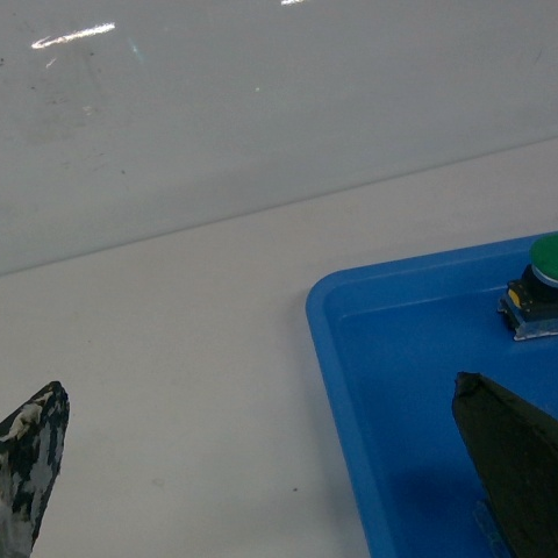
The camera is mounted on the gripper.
Prompt: Estimate the camera-relative 3D coordinates of the green button. Units: m. Axes: x right, y down, z forward.
Response: 0.206, -0.024, 0.287

